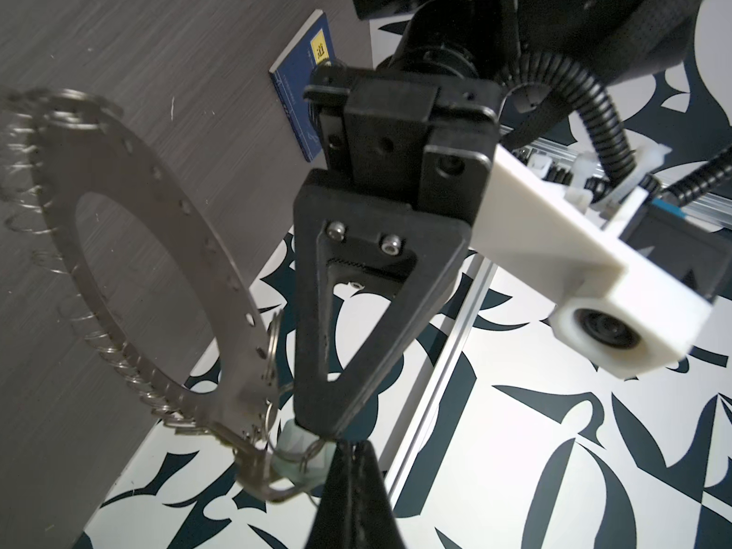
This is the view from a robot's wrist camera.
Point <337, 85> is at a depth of 0.103 m.
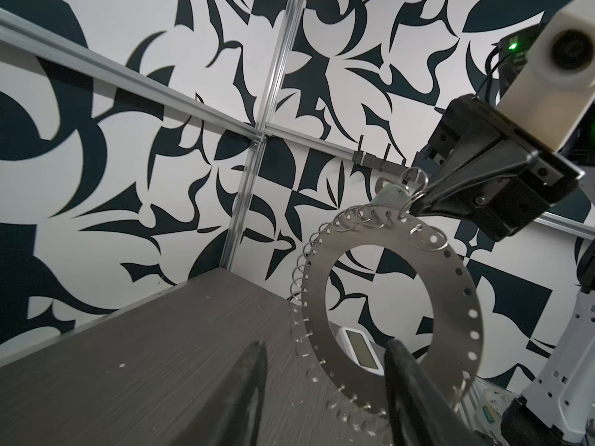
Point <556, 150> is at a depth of 0.155 m.
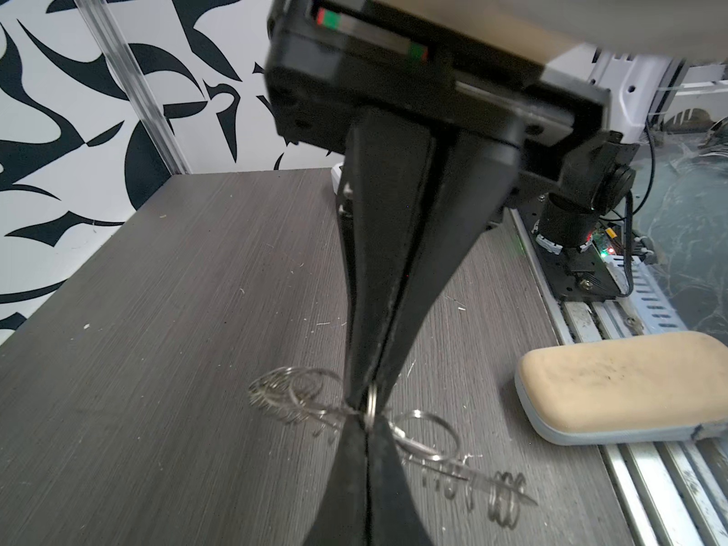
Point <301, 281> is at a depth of 0.432 m.
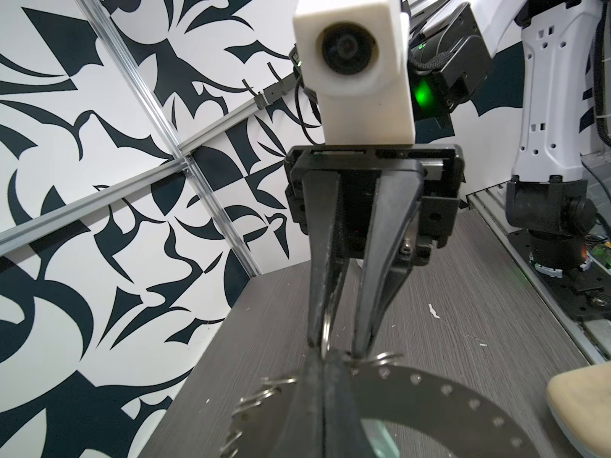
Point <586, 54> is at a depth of 0.284 m.
